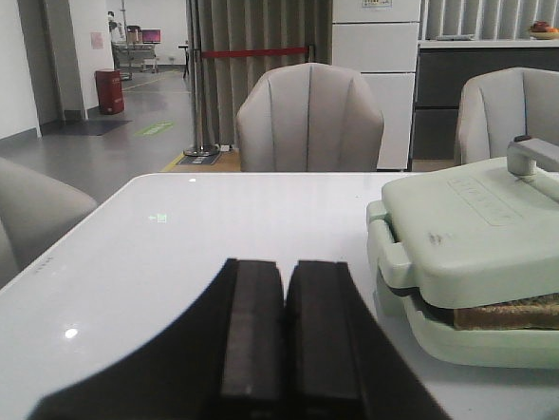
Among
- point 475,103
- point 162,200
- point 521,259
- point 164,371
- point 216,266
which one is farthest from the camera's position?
point 475,103

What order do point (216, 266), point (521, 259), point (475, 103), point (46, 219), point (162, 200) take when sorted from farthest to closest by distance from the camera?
point (475, 103) > point (162, 200) > point (46, 219) > point (216, 266) > point (521, 259)

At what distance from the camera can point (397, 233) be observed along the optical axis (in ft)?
1.46

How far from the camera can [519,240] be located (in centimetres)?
34.9

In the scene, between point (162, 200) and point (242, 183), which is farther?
point (242, 183)

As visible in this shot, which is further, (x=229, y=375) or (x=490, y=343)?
(x=490, y=343)

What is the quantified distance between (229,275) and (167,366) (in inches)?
1.39

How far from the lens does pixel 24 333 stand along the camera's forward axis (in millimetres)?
454

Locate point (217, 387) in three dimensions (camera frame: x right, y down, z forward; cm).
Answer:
(-0.9, 2.6, 7.0)

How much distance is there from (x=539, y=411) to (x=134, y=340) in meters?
0.34

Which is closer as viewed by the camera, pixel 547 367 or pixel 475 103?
pixel 547 367

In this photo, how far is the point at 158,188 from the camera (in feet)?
2.81

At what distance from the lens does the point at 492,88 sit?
126.7 cm

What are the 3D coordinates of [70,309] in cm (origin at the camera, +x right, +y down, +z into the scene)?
(-21.4, 10.1, 49.1)

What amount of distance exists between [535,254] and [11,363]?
43.2 centimetres

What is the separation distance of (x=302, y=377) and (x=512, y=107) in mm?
1405

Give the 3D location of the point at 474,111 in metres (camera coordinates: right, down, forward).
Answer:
(0.522, -0.264, 1.235)

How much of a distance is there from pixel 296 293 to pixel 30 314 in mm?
472

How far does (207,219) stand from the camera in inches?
28.17

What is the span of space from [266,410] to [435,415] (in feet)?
0.08

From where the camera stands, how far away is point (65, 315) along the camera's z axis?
1.582 ft

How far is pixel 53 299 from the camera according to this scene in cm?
50.9

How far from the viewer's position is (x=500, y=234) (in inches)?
14.33
